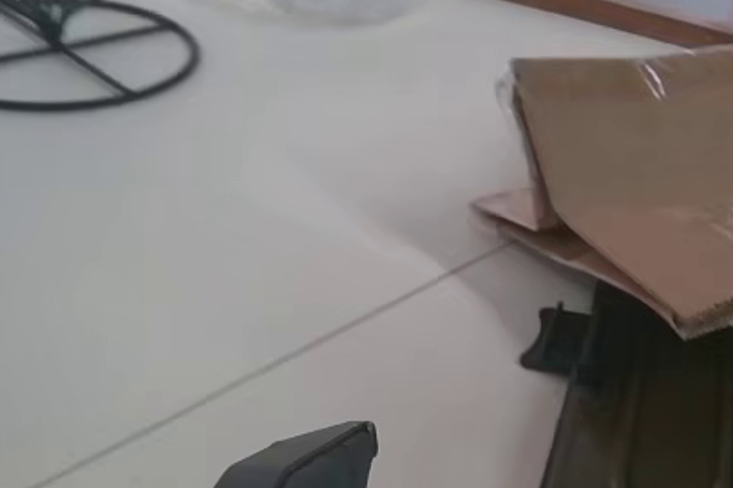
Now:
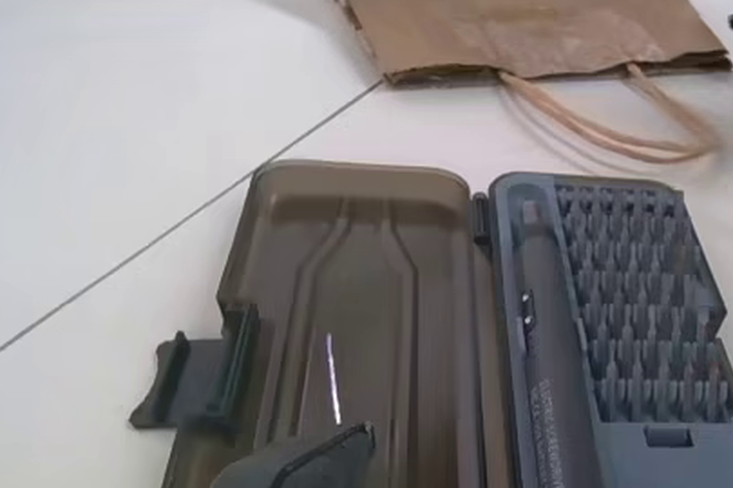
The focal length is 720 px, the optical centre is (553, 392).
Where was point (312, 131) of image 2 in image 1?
hidden
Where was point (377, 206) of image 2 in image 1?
hidden
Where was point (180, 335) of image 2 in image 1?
[560, 304]
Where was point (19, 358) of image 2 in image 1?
[438, 295]
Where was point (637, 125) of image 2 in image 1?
out of view
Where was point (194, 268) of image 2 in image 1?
hidden
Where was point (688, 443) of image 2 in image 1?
out of view
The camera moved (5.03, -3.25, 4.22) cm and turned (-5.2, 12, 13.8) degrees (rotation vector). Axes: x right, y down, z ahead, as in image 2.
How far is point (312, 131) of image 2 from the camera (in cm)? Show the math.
In image 1: hidden, so can't triangulate
Depth ≈ 31.4 cm
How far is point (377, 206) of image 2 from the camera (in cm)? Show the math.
In image 1: hidden, so can't triangulate
Depth ≈ 27.2 cm
